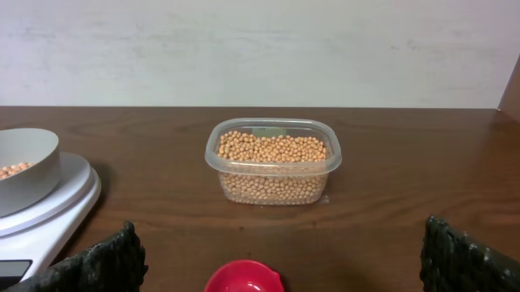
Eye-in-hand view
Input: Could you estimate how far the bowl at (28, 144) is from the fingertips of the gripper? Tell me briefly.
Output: Estimated at 14.4 inches.
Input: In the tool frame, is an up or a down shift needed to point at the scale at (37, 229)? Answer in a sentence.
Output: You'd move down.
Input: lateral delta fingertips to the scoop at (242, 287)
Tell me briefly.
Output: From here, 1.1 inches left.
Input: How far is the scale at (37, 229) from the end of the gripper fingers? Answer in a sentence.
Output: It measures 11.6 inches.
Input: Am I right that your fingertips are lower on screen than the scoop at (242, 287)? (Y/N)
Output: N.
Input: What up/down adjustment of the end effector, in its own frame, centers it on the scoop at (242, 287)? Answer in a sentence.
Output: Move 5.3 inches down.
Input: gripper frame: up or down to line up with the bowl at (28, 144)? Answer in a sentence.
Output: The gripper should go down.
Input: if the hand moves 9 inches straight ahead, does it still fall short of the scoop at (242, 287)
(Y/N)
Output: N
